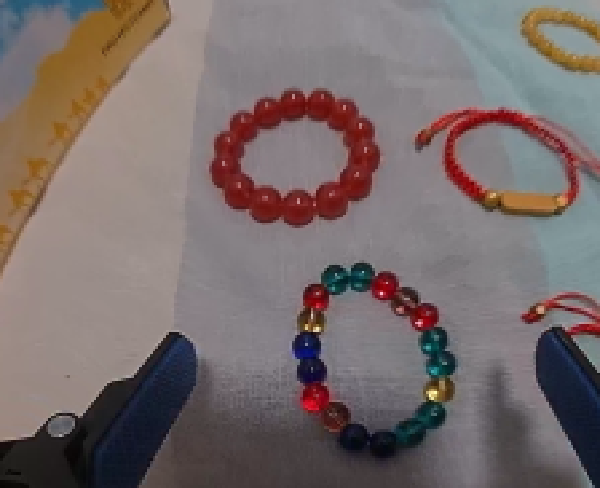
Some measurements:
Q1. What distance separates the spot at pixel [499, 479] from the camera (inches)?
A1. 4.7

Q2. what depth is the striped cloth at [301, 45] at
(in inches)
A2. 8.7

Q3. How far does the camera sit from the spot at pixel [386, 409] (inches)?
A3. 5.3

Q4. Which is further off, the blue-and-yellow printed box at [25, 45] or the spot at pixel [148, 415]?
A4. blue-and-yellow printed box at [25, 45]

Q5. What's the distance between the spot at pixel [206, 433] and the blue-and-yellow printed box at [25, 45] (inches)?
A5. 7.1

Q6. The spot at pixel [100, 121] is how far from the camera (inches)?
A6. 8.2

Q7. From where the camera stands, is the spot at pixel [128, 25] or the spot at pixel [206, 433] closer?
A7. spot at pixel [206, 433]

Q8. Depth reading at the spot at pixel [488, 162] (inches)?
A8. 6.8

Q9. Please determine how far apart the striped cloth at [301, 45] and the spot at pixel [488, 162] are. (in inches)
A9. 4.8

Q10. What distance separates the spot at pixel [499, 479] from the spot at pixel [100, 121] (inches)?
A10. 9.8

